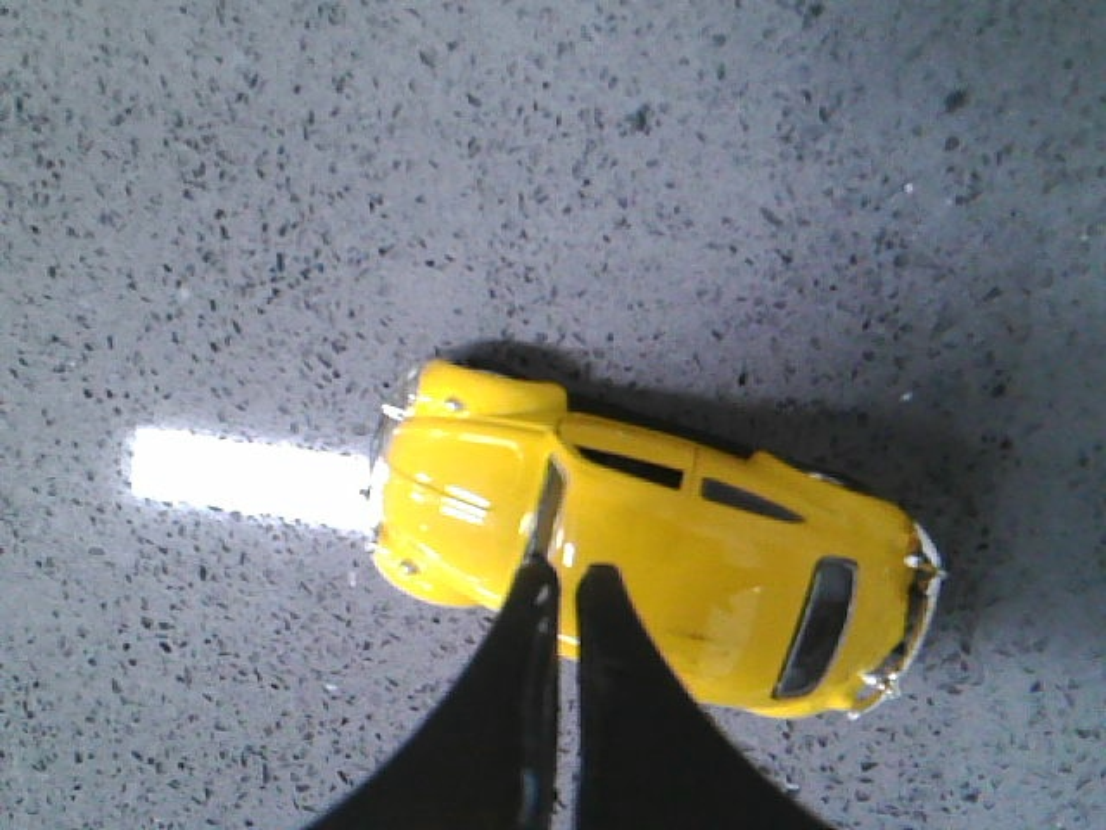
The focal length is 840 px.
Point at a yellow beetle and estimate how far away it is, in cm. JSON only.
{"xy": [781, 587], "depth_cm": 14.6}
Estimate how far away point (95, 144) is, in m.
0.194
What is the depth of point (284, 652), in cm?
19.7
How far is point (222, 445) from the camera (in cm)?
19.5
